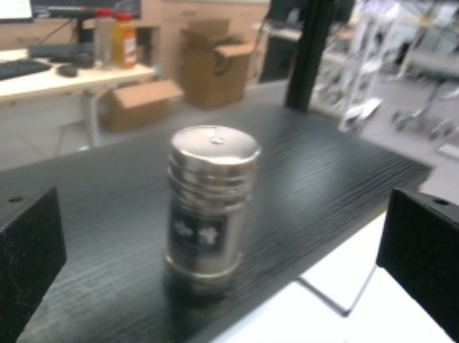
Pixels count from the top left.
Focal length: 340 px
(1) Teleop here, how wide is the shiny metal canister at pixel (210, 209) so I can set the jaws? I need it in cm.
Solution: 3.6 cm
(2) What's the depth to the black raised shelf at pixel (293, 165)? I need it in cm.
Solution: 31.2 cm
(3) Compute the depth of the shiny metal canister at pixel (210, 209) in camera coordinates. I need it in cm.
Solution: 14.9 cm
